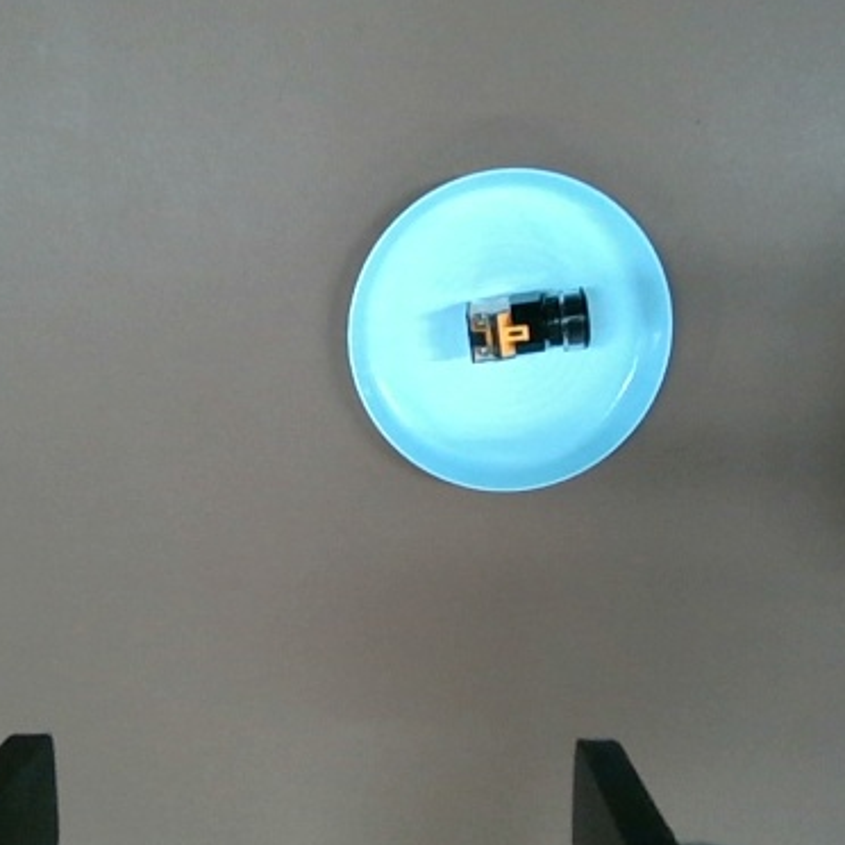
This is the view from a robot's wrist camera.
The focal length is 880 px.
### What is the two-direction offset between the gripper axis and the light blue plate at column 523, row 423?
Right 10.2cm and up 4.9cm.

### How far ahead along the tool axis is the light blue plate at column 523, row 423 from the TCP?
37.4cm.

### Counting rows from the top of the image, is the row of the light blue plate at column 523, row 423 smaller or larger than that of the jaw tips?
Smaller.

